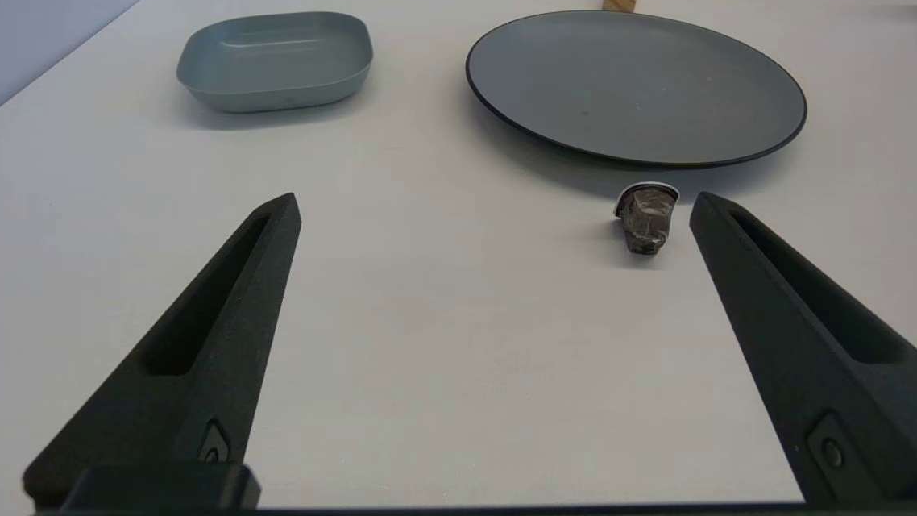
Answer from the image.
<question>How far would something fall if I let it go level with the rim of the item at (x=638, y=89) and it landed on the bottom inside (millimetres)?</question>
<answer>15</answer>
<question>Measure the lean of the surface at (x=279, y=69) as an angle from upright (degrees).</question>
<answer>88</answer>
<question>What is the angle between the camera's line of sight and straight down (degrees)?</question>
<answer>44</answer>
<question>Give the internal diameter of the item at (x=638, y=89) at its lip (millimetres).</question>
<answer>202</answer>
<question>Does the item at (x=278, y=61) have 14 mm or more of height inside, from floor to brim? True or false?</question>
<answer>True.</answer>
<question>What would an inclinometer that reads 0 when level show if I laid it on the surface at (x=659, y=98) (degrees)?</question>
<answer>1</answer>
